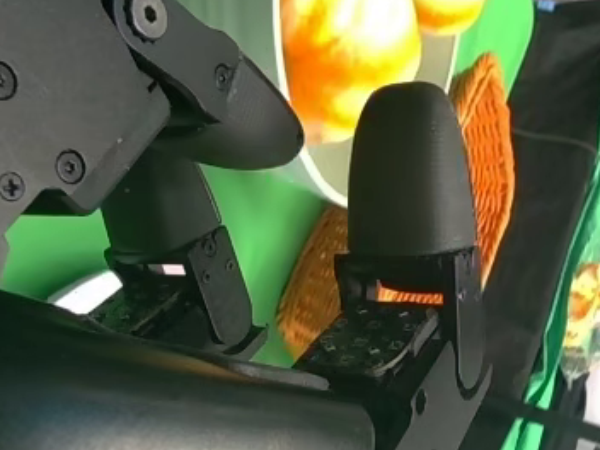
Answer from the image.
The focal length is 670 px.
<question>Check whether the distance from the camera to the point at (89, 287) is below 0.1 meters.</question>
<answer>Nope.</answer>
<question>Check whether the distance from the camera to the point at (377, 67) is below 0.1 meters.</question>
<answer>Nope.</answer>
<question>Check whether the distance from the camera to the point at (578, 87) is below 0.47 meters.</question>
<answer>Nope.</answer>
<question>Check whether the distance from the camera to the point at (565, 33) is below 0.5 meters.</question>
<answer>Nope.</answer>
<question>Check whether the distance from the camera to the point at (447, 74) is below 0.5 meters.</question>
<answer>Yep.</answer>
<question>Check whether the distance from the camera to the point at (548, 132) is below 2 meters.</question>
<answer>Yep.</answer>
